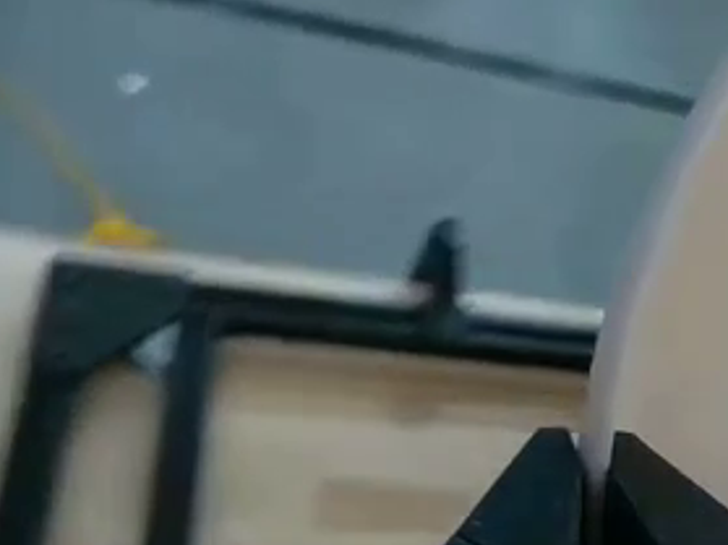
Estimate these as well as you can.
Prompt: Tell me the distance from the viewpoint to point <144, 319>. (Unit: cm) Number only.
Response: 40.6

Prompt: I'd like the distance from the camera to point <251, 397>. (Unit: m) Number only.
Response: 0.411

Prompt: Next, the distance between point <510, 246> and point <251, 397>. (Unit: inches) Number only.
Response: 50.8

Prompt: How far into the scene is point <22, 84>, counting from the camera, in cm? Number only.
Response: 164.6

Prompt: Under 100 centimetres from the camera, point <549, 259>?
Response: nope

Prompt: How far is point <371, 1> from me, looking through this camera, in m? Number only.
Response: 1.998

